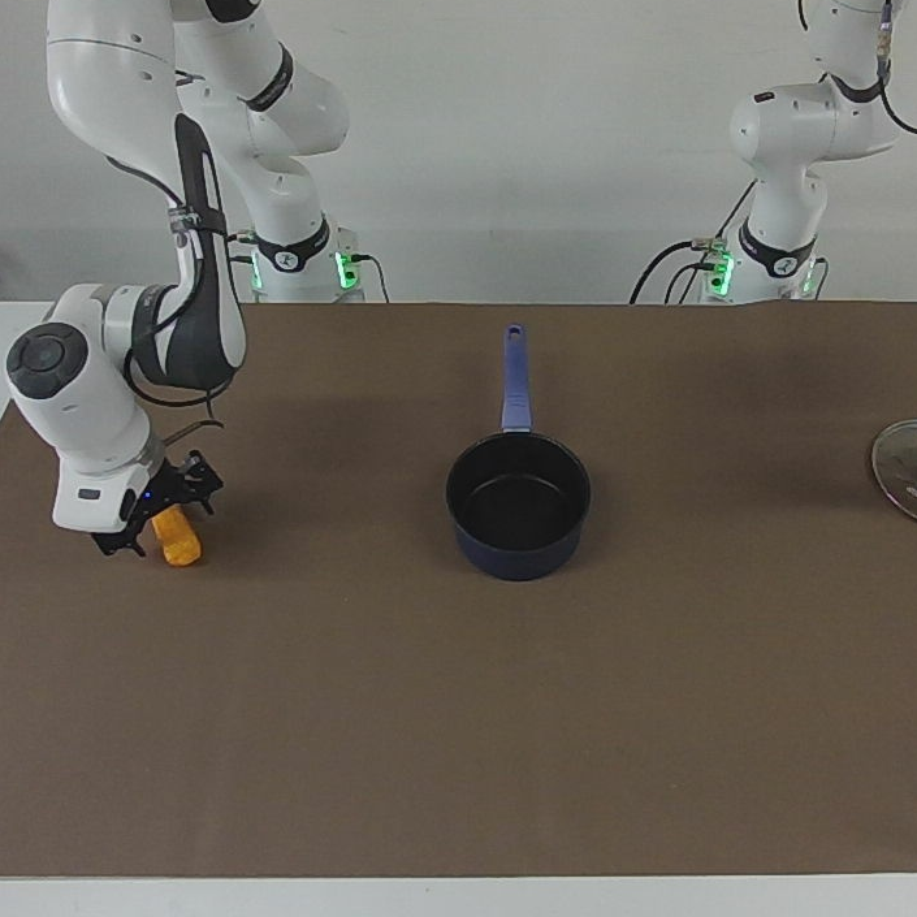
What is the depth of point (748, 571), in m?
0.975
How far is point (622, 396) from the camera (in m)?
1.137
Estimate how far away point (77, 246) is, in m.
1.932
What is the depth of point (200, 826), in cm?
79.7
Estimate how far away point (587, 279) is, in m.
2.049
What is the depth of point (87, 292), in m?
0.759
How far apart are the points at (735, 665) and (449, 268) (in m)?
1.388
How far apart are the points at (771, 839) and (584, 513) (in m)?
0.412
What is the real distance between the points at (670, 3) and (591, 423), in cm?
90.8
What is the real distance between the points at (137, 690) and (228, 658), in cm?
9.9
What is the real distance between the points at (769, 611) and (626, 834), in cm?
30.7
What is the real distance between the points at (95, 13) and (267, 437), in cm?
53.2
